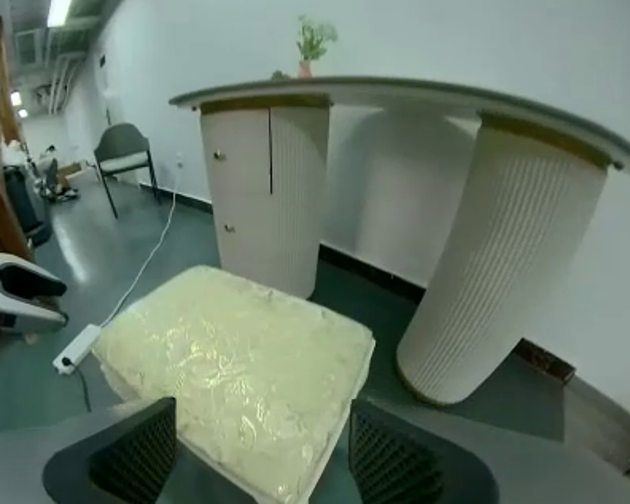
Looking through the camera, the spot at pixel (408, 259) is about 1019 mm away.
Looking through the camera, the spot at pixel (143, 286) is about 1031 mm away.
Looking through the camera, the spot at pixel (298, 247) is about 786 mm away.
